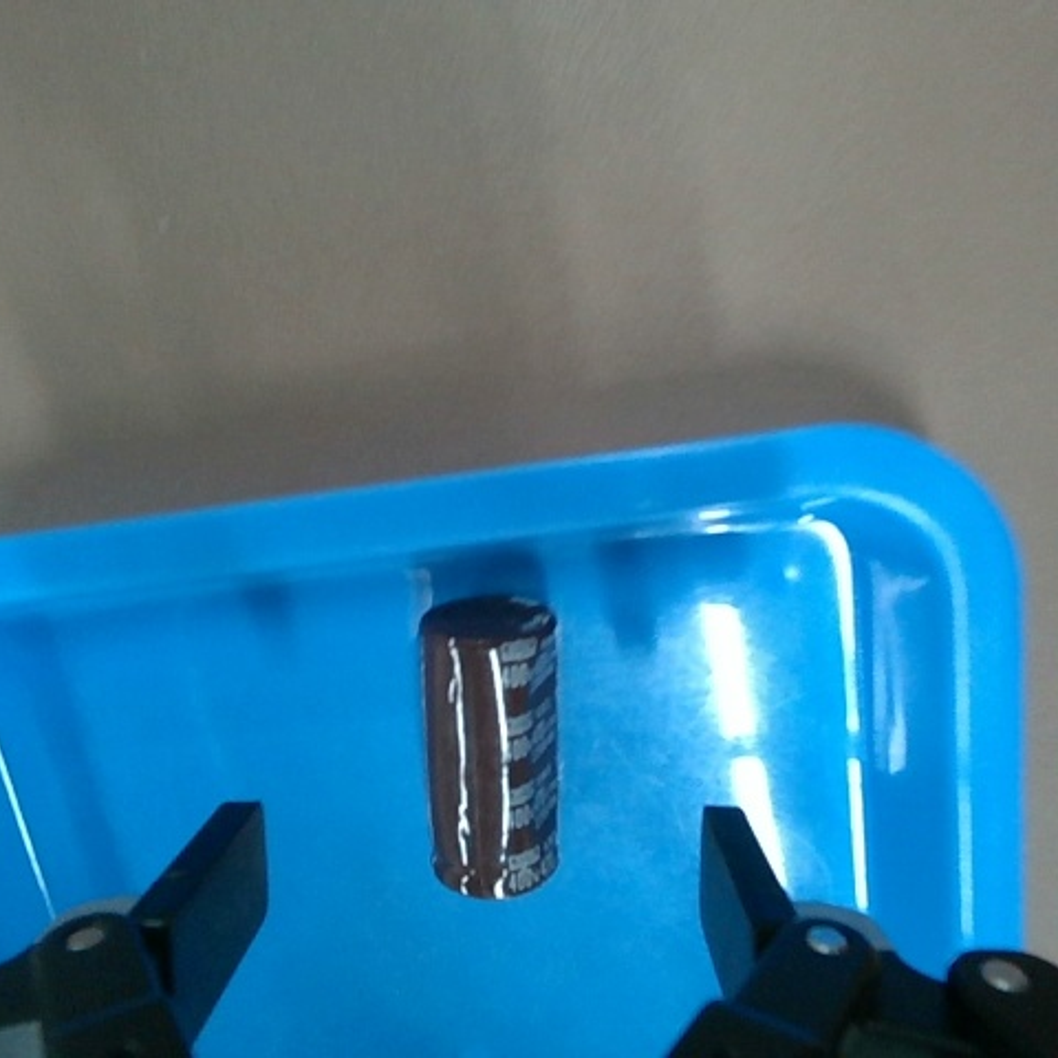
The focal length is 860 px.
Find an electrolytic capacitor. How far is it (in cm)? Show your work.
Pixel: (490, 748)
Edges: (487, 596), (492, 900)
Apparent span = sqrt((492 - 487)^2 + (900 - 596)^2) = 304 px
Real span: about 6.7 cm
Depth = focal length * real span / apparent span = 860 * 6.7 / 304 = 19.0 cm
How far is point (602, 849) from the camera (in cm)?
21.4
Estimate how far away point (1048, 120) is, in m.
0.169
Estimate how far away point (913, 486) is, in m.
0.155
